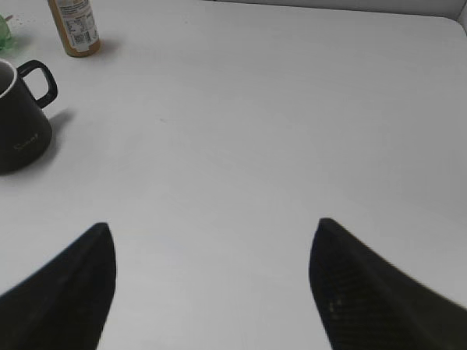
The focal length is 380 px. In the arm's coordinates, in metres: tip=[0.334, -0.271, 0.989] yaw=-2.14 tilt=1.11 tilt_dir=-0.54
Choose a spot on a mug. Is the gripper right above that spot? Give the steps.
Mug: pixel (8, 125)
Where the gripper would land: below the image
Error right in the image: about -0.201 m
Error up in the image: about 0.216 m
Image right, in the arm's axes = (cos(yaw), sin(yaw)) = (cos(-2.14), sin(-2.14)) = (-0.539, -0.842)
Image up, in the arm's axes = (-sin(yaw), cos(yaw)) = (0.842, -0.539)
Move = error right * image right + error up * image up = -0.201 * (-0.539, -0.842) + 0.216 * (0.842, -0.539) = (0.290, 0.053) m
New position = tip + move = (0.334, -0.271) + (0.290, 0.053) = (0.624, -0.218) m
Distance to move = sqrt(0.290^2 + 0.053^2) = 0.295 m
Lined up (within 0.02 m)? 0.295 >= 0.02, so no
